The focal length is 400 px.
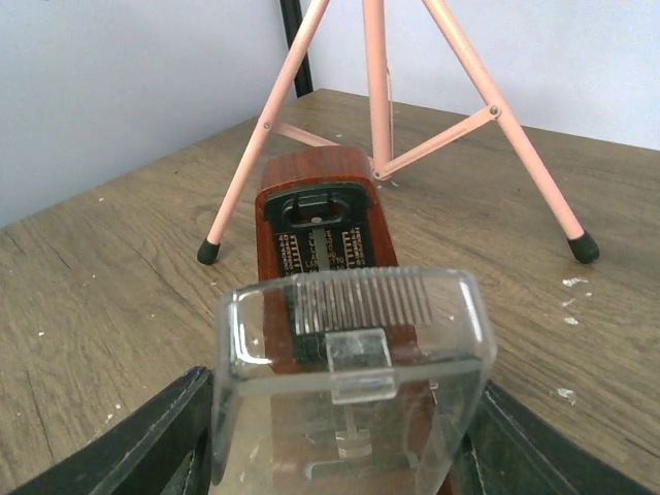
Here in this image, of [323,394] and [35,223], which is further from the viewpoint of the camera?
[35,223]

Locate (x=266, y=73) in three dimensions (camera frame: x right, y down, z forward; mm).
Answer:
(-128, -361, 833)

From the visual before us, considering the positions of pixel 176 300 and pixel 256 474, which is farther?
pixel 176 300

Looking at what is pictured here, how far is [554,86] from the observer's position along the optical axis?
1.758ft

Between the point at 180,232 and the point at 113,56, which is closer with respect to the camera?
the point at 180,232

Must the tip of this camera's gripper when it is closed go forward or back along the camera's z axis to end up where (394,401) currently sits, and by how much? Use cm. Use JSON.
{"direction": "back", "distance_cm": 2.5}

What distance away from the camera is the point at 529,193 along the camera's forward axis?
0.450 m

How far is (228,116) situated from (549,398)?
0.741 meters

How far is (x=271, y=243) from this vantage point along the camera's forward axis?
130 millimetres

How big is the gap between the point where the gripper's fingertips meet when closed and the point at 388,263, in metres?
0.052

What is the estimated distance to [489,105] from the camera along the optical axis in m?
0.328

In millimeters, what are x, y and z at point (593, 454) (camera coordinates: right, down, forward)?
(155, 121, 233)

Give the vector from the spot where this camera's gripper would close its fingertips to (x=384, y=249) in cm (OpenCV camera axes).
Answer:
(1.7, -3.4, 3.8)

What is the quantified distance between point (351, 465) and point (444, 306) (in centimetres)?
3.8

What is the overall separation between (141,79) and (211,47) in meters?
0.145

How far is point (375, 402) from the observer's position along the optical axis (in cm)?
7.0

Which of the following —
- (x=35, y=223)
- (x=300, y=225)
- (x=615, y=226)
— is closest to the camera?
(x=300, y=225)

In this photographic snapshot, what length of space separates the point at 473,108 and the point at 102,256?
0.572 metres

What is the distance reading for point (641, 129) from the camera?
48.9 cm

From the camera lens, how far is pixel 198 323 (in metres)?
0.360

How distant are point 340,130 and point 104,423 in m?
0.524

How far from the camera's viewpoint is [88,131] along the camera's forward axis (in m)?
0.646

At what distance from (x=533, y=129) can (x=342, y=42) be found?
394 mm

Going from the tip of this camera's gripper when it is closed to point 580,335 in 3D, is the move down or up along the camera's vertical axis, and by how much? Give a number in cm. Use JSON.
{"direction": "down", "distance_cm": 3.1}

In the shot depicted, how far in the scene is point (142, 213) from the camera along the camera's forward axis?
53.2 centimetres

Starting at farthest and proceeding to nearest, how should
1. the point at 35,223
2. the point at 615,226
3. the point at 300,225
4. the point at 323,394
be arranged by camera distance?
the point at 35,223 → the point at 615,226 → the point at 300,225 → the point at 323,394

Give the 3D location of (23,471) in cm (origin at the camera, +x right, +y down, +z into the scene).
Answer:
(-20.8, 15.3, 27.2)
